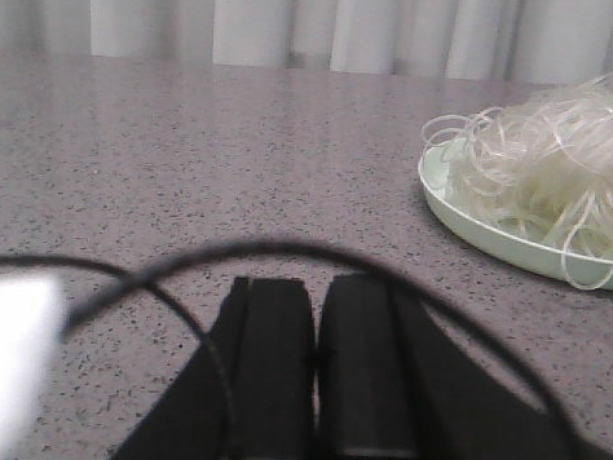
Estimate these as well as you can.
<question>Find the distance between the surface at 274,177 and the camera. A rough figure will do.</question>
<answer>About 16 in.</answer>
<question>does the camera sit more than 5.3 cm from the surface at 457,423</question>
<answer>Yes.</answer>
